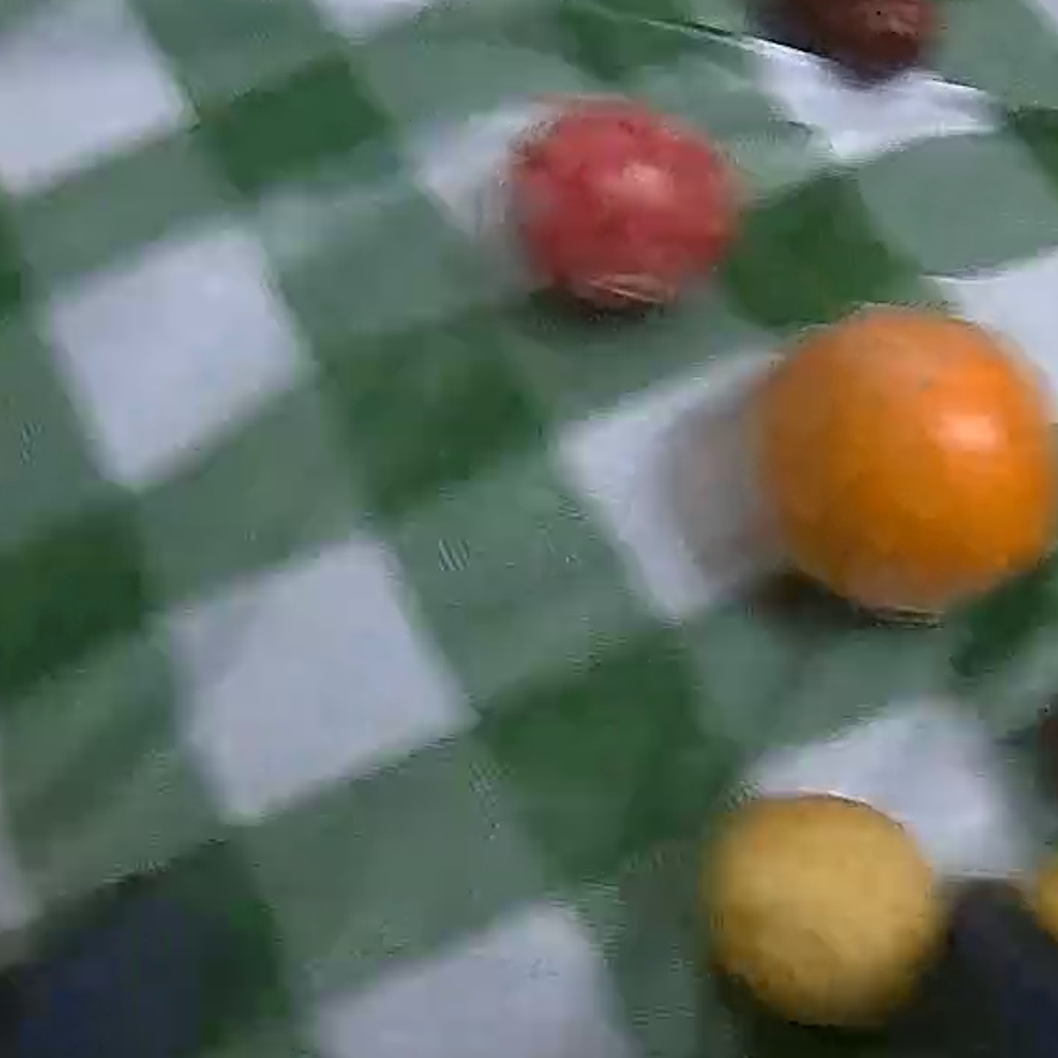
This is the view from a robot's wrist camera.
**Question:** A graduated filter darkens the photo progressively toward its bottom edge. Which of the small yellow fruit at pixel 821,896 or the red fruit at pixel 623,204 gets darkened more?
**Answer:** the small yellow fruit

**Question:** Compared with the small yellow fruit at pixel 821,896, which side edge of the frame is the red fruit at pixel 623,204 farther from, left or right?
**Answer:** right

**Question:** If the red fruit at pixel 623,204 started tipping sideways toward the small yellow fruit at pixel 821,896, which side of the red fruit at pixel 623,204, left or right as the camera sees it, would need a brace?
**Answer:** right

